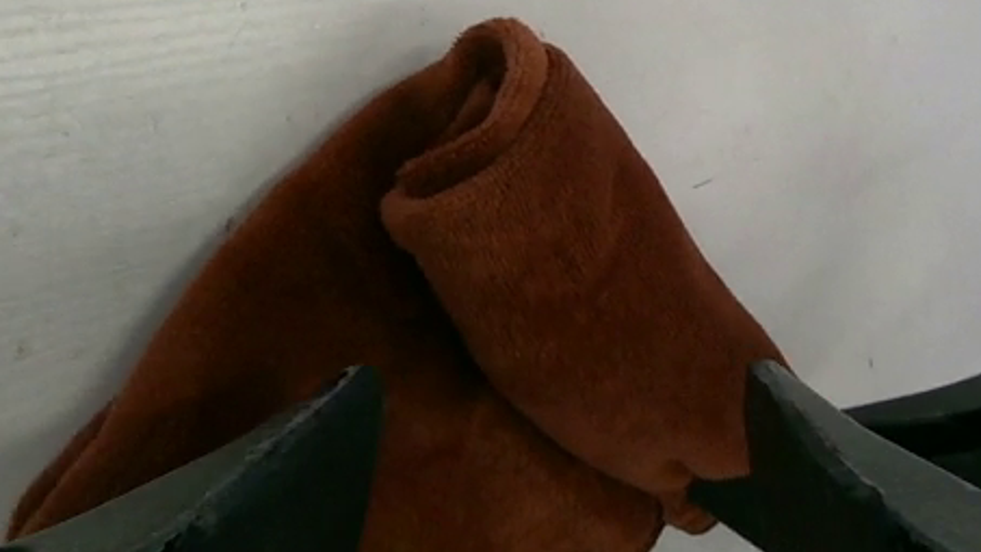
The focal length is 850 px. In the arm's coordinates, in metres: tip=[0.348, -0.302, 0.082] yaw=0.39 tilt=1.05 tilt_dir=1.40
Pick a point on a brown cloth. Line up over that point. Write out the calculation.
Brown cloth: at (479, 243)
Where the gripper would land: (388, 335)
Gap right in the picture ≈ 0.005 m
Gap up in the picture ≈ 0.022 m
Picture right, in the arm's axes = (cos(yaw), sin(yaw)) = (cos(0.39), sin(0.39)) = (0.925, 0.380)
Picture up, in the arm's axes = (-sin(yaw), cos(yaw)) = (-0.380, 0.925)
Move = gap right × picture right + gap up × picture up = 0.005 × (0.925, 0.380) + 0.022 × (-0.380, 0.925) = (-0.004, 0.022) m
Goal = tip + move = (0.348, -0.302) + (-0.004, 0.022) = (0.344, -0.280) m
Distance to move = √((-0.004)² + 0.022²) = 0.022 m
Lined up to begin with (within 0.02 m)? 0.022 ≥ 0.02, so no
